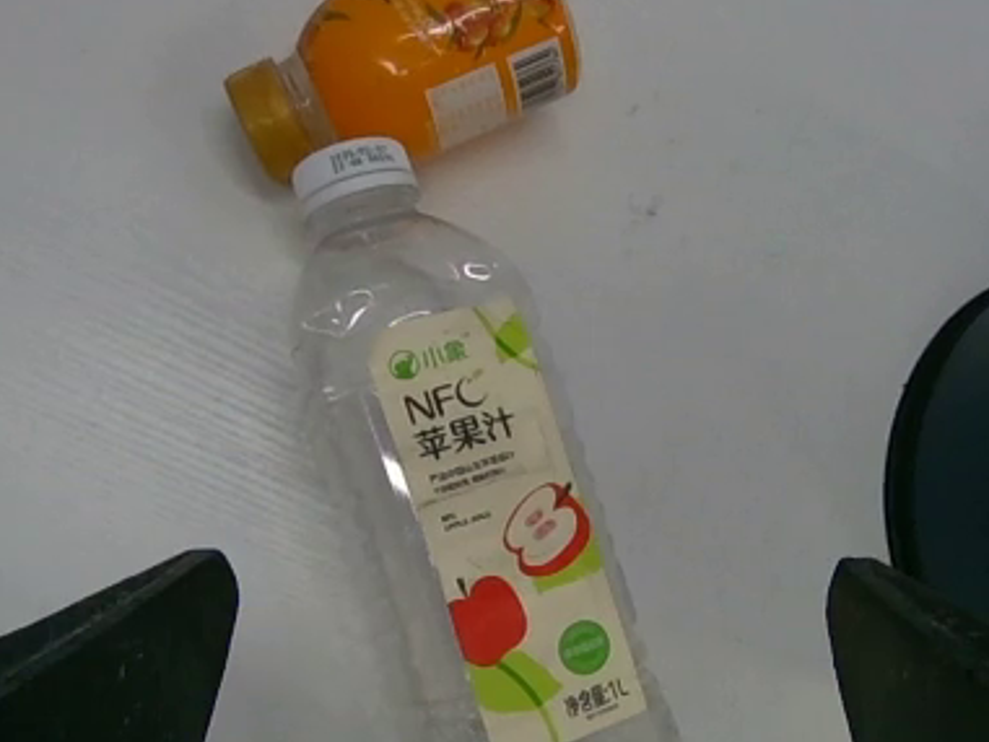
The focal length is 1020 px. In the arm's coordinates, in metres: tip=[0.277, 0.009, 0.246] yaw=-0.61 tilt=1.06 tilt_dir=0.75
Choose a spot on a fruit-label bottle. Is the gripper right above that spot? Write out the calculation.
Fruit-label bottle: pixel (489, 543)
Going straight down, the gripper lands at: (330, 586)
Offset right in the image ~ 0.036 m
Offset up in the image ~ 0.013 m
Image right, in the arm's axes = (cos(yaw), sin(yaw)) = (cos(-0.61), sin(-0.61)) = (0.820, -0.573)
Image up, in the arm's axes = (-sin(yaw), cos(yaw)) = (0.573, 0.820)
Move = offset right * image right + offset up * image up = 0.036 * (0.820, -0.573) + 0.013 * (0.573, 0.820) = (0.037, -0.010) m
Target = tip + move = (0.277, 0.009) + (0.037, -0.010) = (0.314, -0.001) m
Distance to move = sqrt(0.037**2 + (-0.010)**2) = 0.038 m
Lined up (within 0.02 m)? 0.038 >= 0.02, so no
